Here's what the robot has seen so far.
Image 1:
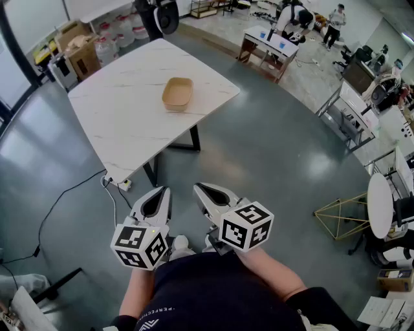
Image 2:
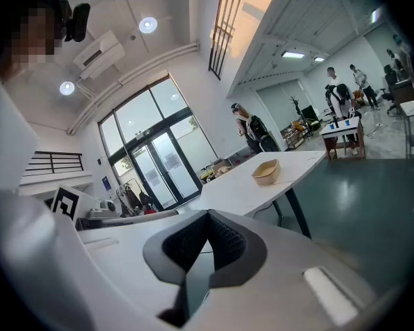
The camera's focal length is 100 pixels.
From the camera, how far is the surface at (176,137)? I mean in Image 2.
3.39 meters
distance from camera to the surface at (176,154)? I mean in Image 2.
3.41 meters
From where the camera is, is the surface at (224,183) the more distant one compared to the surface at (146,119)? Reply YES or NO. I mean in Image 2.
NO
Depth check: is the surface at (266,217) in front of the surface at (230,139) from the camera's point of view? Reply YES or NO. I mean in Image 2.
YES
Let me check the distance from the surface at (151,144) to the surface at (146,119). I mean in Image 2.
1.02 meters
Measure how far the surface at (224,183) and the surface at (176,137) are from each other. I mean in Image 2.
3.06 meters
